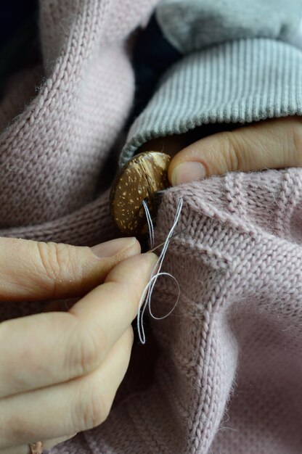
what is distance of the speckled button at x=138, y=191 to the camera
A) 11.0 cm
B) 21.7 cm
B
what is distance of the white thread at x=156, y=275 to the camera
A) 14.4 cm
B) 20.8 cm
B
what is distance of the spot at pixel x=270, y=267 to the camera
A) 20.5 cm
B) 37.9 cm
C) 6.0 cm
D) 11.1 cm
A
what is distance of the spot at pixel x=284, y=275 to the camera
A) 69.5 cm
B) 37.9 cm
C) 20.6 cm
C
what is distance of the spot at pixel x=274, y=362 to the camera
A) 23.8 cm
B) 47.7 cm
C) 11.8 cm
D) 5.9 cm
A
